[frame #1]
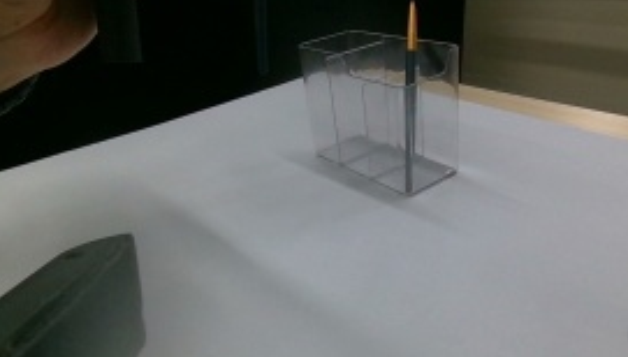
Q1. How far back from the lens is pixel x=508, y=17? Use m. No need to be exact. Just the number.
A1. 1.6

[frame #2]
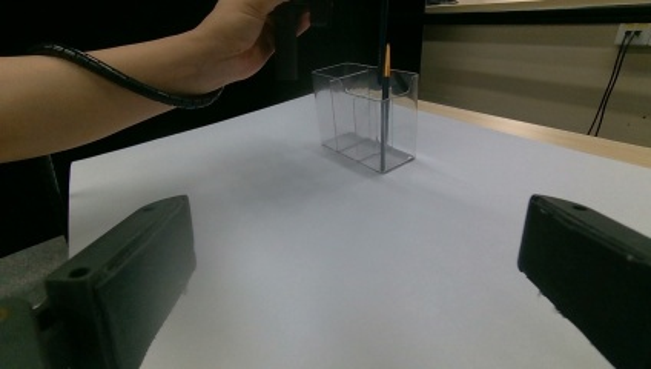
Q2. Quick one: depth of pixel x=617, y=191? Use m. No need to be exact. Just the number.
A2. 0.3

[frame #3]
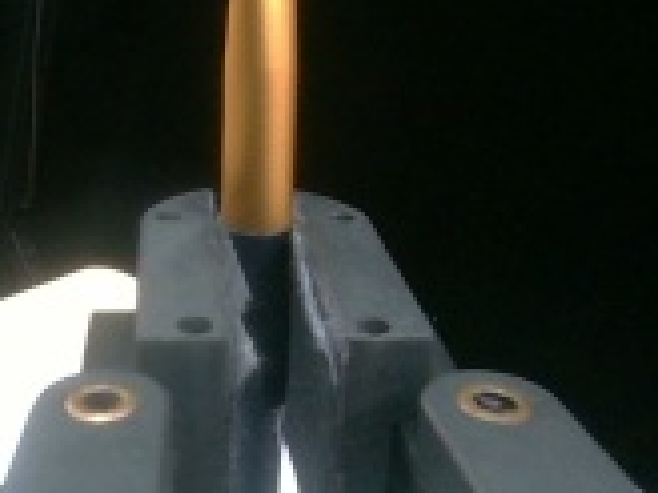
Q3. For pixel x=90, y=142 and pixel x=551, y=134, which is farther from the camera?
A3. pixel x=90, y=142

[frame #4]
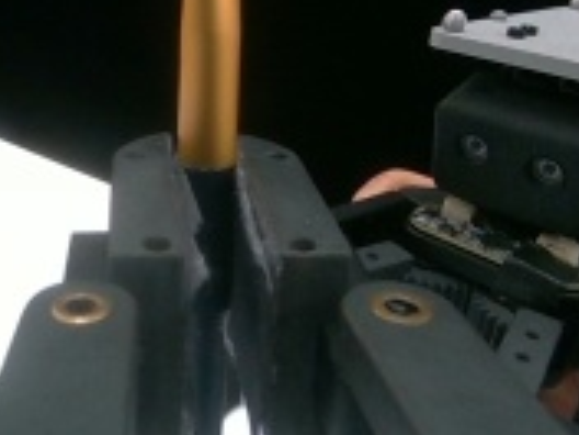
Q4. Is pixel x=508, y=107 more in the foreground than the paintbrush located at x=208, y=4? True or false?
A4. false

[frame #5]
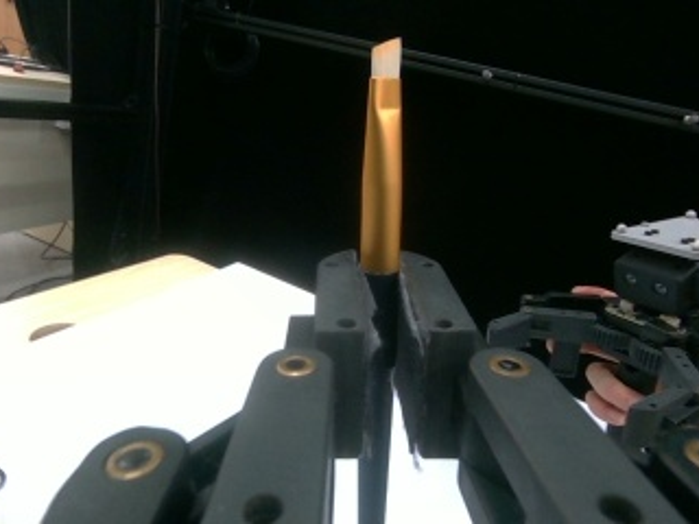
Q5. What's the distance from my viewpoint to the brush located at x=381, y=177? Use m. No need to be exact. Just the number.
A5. 0.1

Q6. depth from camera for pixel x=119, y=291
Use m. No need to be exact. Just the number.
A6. 0.5

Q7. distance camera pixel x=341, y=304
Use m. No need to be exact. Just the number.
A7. 0.1

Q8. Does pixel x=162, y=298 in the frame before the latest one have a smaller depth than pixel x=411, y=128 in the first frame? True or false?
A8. true

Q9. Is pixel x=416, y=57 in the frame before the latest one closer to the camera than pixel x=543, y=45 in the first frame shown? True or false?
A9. true

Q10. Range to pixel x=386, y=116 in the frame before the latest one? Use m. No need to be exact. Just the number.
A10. 1.2

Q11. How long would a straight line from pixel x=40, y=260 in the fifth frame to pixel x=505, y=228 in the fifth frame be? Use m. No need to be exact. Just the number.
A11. 1.8

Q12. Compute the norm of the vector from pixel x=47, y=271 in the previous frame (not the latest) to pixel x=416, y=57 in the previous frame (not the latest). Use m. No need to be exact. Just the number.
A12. 0.9

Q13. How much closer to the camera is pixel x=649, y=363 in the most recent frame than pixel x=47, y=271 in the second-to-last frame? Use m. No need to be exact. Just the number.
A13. 0.1

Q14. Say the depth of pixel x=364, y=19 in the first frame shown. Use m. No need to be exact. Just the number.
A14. 1.3

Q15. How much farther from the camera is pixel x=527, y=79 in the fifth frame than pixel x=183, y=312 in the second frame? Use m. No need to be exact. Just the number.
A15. 0.8

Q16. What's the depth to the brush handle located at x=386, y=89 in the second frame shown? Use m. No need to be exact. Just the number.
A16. 0.4

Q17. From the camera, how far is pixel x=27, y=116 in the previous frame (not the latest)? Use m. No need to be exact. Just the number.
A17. 1.3

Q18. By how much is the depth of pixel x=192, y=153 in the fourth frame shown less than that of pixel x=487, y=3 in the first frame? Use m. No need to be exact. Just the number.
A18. 1.5

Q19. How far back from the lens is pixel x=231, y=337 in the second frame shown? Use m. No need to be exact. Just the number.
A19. 0.2

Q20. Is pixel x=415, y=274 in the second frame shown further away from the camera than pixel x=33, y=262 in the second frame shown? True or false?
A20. false

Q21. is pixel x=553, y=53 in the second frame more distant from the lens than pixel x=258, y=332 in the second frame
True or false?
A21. true

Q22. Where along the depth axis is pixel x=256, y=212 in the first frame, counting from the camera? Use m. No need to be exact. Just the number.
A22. 0.4

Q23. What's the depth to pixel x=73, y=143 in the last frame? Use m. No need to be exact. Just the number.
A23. 1.2

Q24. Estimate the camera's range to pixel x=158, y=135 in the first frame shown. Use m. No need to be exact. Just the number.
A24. 0.6

